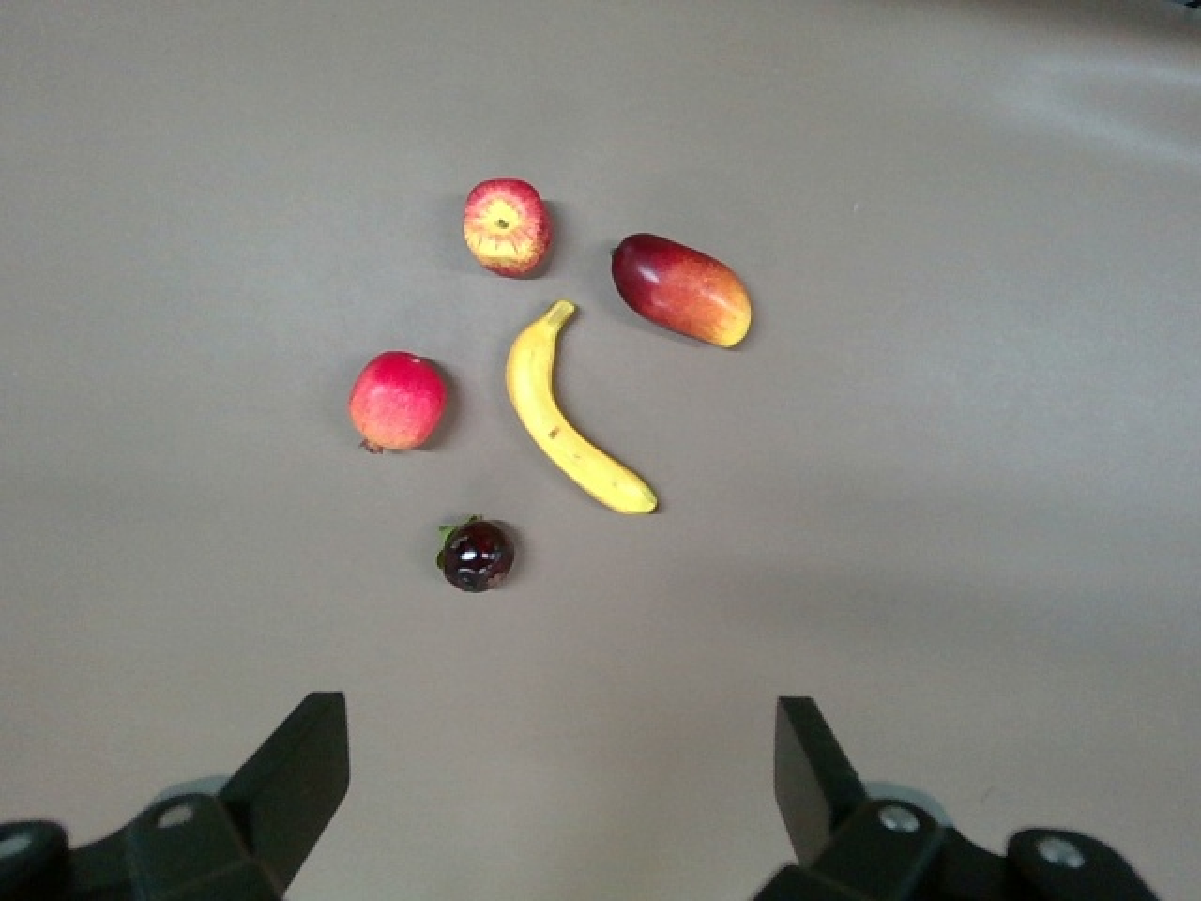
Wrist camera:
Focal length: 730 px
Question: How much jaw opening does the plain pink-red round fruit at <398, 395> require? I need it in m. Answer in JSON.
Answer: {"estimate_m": 0.071}

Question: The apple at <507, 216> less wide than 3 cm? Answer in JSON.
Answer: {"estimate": false}

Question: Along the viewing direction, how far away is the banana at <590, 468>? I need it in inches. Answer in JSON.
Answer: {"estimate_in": 23.6}

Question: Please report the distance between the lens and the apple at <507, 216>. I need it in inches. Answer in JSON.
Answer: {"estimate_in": 21.8}

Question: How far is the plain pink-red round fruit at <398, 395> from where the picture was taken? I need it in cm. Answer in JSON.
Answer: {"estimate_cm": 56.8}

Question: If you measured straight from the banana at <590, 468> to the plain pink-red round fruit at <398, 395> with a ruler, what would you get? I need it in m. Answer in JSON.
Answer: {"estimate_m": 0.162}

